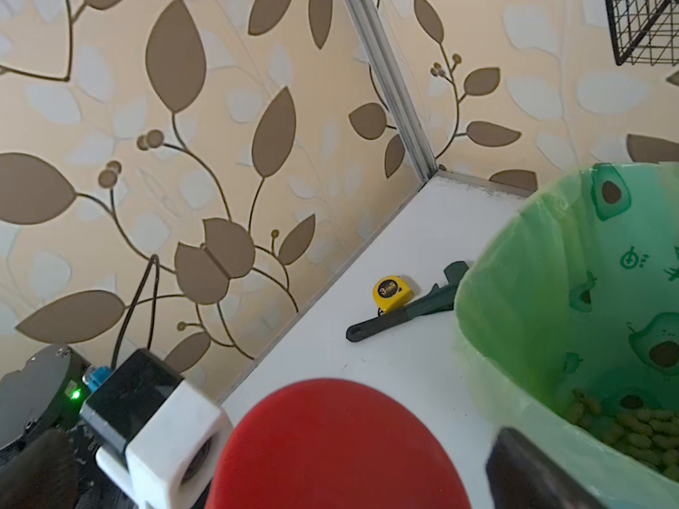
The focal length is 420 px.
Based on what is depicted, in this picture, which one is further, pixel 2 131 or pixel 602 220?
pixel 2 131

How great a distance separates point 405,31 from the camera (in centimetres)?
73.7

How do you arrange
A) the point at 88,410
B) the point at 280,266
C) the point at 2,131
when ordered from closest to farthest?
the point at 88,410
the point at 2,131
the point at 280,266

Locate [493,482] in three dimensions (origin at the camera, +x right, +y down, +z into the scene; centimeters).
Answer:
(3.3, 4.6, 10.4)

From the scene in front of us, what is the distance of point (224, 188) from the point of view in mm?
721

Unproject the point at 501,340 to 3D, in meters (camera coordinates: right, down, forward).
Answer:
(0.137, 0.067, 0.403)

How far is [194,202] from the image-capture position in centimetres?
69.6

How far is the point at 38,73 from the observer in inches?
20.04

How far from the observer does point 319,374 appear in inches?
28.69

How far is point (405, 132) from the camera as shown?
899mm

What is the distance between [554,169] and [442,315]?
28.3 centimetres

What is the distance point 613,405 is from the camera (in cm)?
52.0

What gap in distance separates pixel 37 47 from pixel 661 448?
0.838 meters

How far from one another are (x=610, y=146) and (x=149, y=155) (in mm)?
668

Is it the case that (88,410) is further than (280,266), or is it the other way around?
(280,266)

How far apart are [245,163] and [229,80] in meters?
0.137

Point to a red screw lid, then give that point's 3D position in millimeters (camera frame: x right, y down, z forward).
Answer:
(340, 491), at (-1, 53, 109)

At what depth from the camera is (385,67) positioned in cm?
81.0
